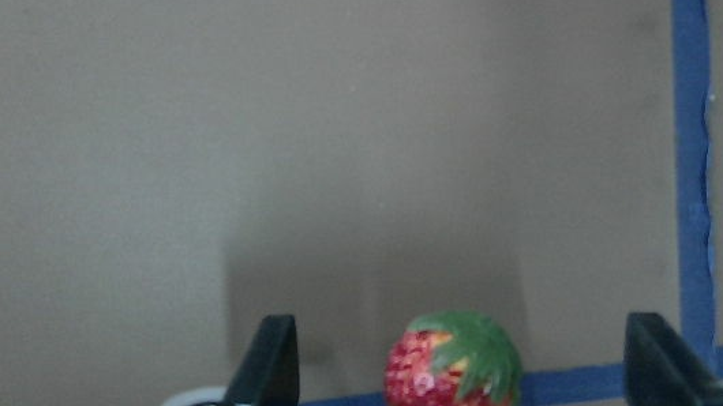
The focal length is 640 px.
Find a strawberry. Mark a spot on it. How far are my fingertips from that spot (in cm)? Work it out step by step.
Where the fingertips would meet: pixel (460, 342), depth ~ 15.9 cm
Strawberry: pixel (453, 369), depth ~ 13.7 cm
Forward = object depth - fingertip depth = 13.7 - 15.9 = -2.2 cm
Right of the fingertips ~ -0.3 cm
Down from the fingertips ~ 0.1 cm
Total distance = sqrt(forward**2 + right**2 + down**2) = sqrt((-2.2)**2 + (-0.3)**2 + 0.1**2) = 2.2 cm
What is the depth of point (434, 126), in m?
0.155
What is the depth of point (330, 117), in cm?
15.2
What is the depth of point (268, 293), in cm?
15.5
